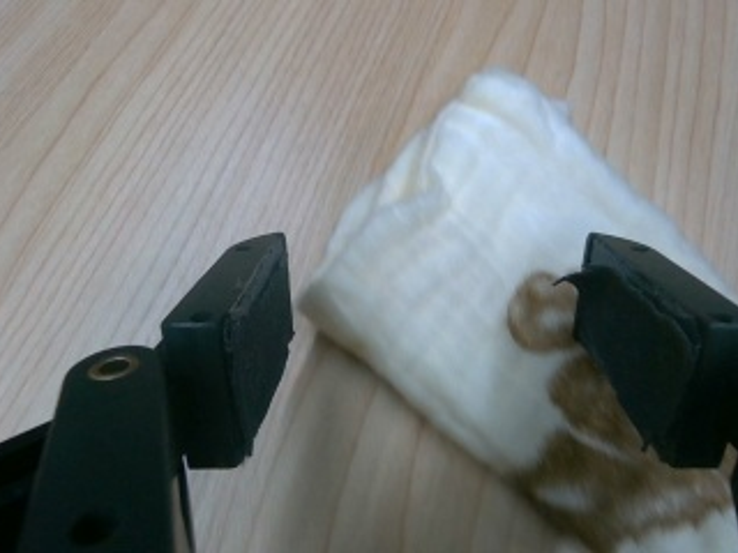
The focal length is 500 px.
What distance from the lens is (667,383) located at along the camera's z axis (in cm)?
7.0

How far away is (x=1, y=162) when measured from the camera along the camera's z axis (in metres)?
0.139

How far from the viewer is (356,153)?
139mm

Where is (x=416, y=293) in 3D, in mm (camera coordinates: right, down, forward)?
(11, 4, 118)

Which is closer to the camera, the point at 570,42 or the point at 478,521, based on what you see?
the point at 478,521

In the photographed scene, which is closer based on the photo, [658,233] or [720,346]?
[720,346]

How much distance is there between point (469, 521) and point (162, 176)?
0.114m

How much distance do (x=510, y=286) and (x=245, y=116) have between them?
0.290ft

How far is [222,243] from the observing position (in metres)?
0.129

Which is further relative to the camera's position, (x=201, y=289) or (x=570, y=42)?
(x=570, y=42)

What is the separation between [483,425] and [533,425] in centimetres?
1.2

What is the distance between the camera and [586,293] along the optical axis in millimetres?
92

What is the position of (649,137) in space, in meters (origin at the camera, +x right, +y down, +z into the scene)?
(0.082, -0.041, 0.141)

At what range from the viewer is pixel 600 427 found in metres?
0.095

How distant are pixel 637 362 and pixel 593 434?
0.080ft

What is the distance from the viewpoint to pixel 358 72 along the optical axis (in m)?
0.150

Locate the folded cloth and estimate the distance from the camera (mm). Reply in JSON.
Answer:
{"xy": [453, 286], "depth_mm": 118}

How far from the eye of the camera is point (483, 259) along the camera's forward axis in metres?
0.120
